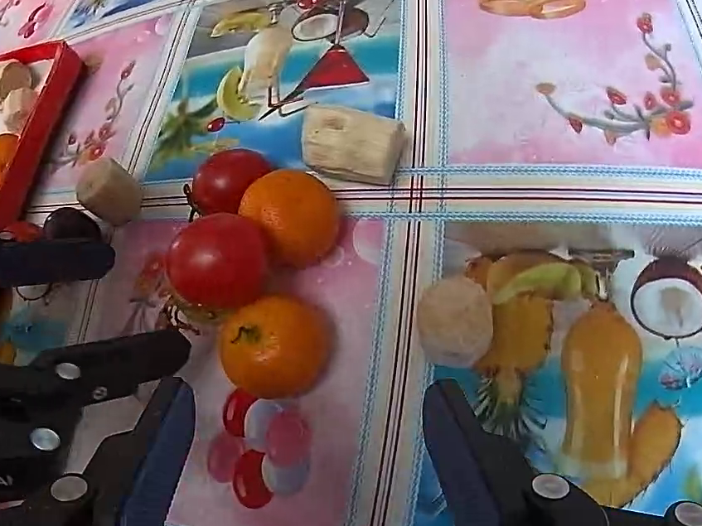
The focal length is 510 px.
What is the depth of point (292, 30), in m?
0.252
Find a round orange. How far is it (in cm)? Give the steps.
Position in the image: (290, 205)
Edges: (264, 175), (327, 254)
Apparent size = √((327 − 264)² + (254 − 175)²) = 101 px
Real size ≈ 3.6 cm
Depth = focal length × real size / apparent size = 510 × 3.6 / 101 = 18.2 cm
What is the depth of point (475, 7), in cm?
22.0
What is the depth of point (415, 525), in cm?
14.5
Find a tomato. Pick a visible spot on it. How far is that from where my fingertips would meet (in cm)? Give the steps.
Where the fingertips would meet: at (310, 397), depth ≈ 12.9 cm
Tomato: at (216, 264), depth ≈ 15.3 cm
Forward = object depth − fingertip depth = 15.3 − 12.9 = 2.4 cm
Right of the fingertips ≈ -2.8 cm
Down from the fingertips ≈ -3.4 cm
Total distance = √(forward² + right² + down²) = √(2.4² + (-2.8)² + (-3.4)²) = 5.0 cm
